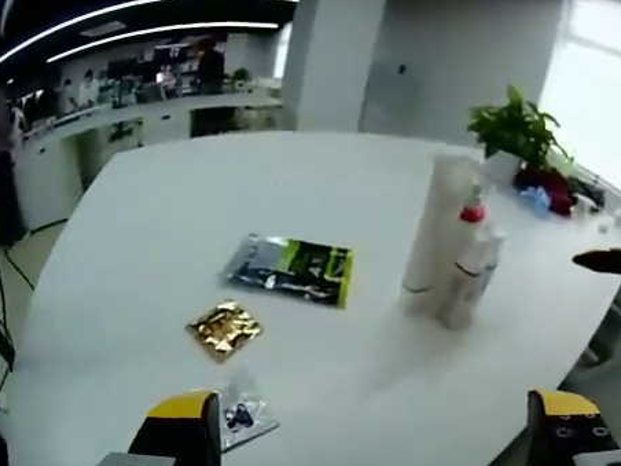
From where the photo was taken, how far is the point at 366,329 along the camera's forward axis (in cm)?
29.4

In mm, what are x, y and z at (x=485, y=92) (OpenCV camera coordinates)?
(1494, -1348, 2075)

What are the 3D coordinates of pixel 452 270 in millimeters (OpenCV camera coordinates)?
(147, 36, 274)

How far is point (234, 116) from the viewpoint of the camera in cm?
306.6

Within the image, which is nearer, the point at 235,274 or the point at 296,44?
the point at 235,274

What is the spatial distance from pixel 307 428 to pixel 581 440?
0.205m

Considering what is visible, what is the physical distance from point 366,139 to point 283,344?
1054 mm

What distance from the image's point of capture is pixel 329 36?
232.0cm

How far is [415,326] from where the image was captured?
0.299 metres

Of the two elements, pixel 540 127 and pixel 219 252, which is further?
pixel 540 127

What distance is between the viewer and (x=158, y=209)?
505mm

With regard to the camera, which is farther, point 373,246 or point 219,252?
point 373,246

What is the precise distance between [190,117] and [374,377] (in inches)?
91.77

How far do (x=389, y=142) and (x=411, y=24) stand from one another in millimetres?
2586

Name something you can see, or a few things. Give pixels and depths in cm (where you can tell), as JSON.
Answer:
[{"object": "small clear packet", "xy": [241, 418]}, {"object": "broad white table", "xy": [351, 386], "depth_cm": 23.2}, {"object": "gold foil packet", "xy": [224, 329], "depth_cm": 28.3}]

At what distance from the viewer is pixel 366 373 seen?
0.805 feet

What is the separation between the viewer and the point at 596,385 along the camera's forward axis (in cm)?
16.4

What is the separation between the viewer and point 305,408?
0.212 meters
